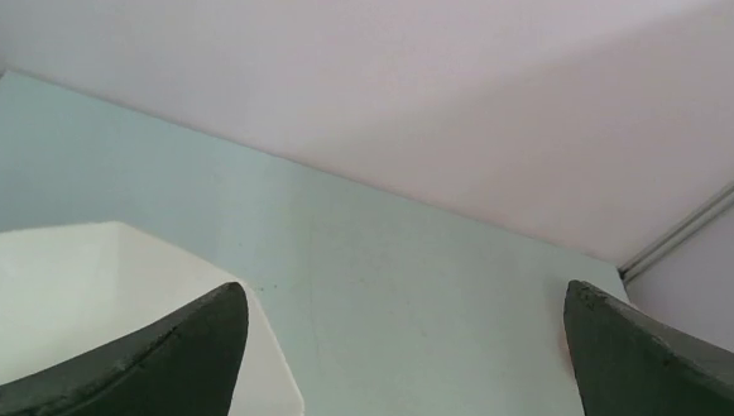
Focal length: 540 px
- Work out how far the point at (x=370, y=392) is from the camera's viewpoint. Give it in millimetres.
- 667 mm
- Work out how far the point at (x=298, y=357) is from the camera's viewpoint. Give it in millimetres.
- 659 mm
- Work out how far the point at (x=521, y=178) is from the camera's viewpoint. Give it in millimetres.
- 921 mm
- Work out how far the point at (x=636, y=138) is from the camera's viewpoint. Give it in millimetres.
- 862 mm
- Work out how far the point at (x=255, y=218) is from the camera's viewpoint. Give it in millimetres.
- 768 mm
- Work out how far the point at (x=575, y=151) is from the camera's viewpoint. Give it in millimetres.
- 880 mm
- Guess how far the point at (x=595, y=210) is from the lens. Give it in millimetres.
- 992 mm
